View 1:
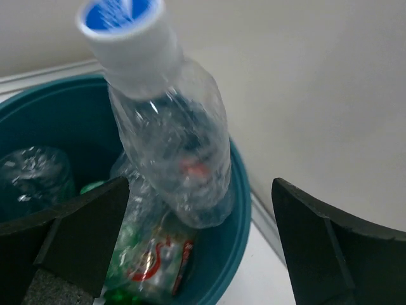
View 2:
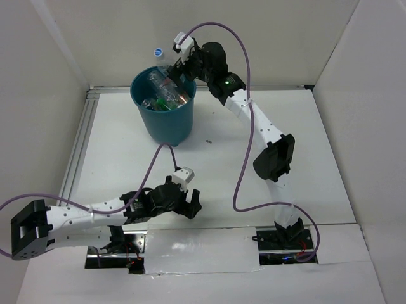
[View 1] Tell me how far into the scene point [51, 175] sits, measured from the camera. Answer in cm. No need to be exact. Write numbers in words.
twenty-four centimetres
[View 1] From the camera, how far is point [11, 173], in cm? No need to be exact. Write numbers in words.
twenty-two centimetres
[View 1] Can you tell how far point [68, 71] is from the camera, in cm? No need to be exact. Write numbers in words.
sixty centimetres
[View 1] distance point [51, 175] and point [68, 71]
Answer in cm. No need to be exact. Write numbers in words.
forty-six centimetres
